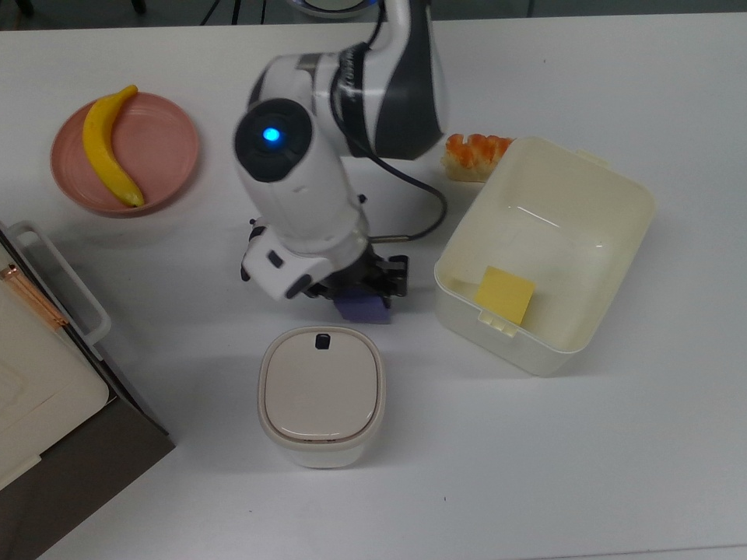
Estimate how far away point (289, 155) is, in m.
0.552
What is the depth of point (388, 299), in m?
0.853
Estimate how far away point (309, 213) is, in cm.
59.6
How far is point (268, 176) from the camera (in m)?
0.558
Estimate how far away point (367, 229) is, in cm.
70.0
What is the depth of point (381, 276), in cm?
81.9
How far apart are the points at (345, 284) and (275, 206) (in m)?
0.177
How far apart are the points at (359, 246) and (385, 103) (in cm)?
15.1
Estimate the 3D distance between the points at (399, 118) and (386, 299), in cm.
29.3
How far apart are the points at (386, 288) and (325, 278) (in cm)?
11.4
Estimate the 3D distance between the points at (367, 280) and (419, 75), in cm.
26.5
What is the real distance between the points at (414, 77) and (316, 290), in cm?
32.3
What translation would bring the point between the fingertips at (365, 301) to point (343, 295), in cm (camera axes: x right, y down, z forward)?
-2.8, -0.7, 0.2
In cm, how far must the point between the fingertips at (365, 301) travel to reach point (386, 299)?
4.2
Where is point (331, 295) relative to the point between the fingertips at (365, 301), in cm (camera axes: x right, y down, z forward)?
-4.0, -0.8, -4.2
